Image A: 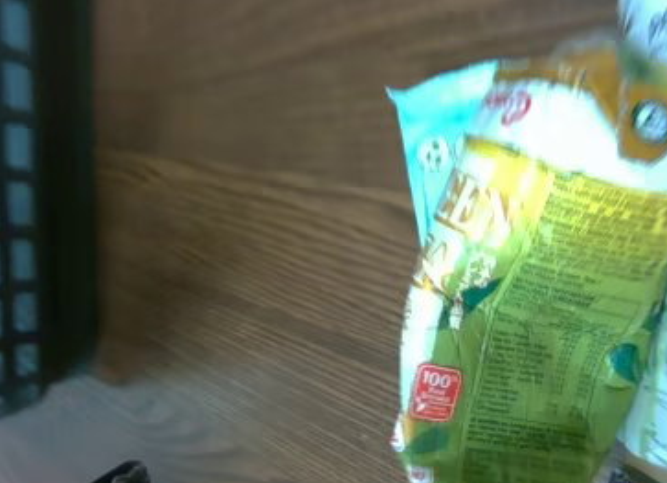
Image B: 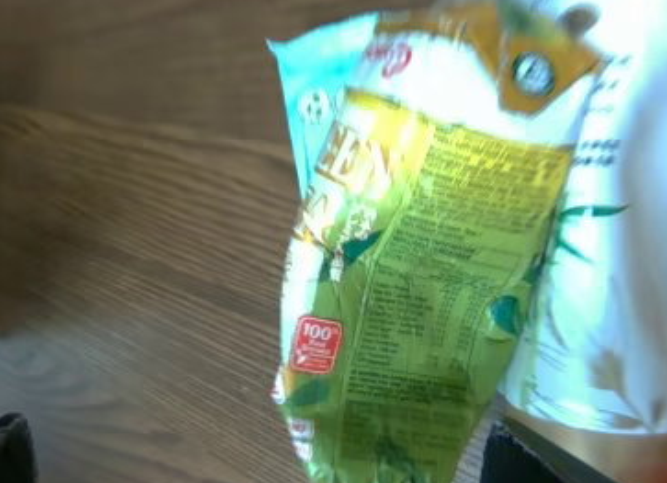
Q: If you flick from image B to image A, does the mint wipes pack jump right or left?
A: right
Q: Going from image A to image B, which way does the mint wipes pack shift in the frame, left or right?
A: left
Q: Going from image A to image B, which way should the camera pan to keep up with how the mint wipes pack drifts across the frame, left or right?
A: left
